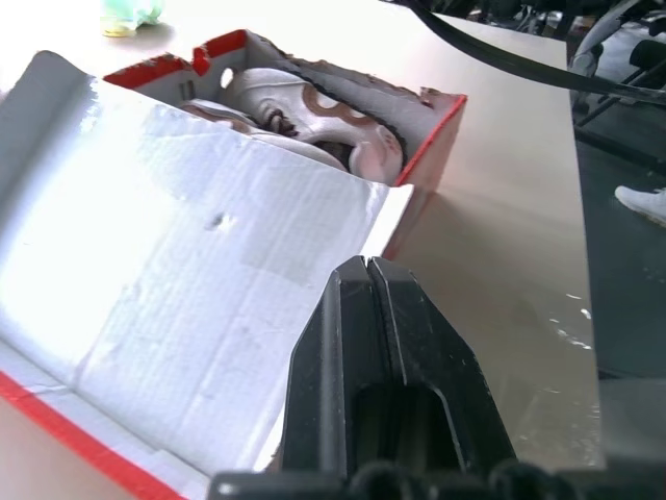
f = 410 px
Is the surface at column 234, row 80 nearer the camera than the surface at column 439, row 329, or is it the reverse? The surface at column 439, row 329
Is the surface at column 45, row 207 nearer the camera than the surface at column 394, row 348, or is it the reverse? The surface at column 394, row 348
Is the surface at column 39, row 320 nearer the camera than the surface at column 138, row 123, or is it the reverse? The surface at column 39, row 320
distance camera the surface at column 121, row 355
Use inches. Approximately 5.5 in
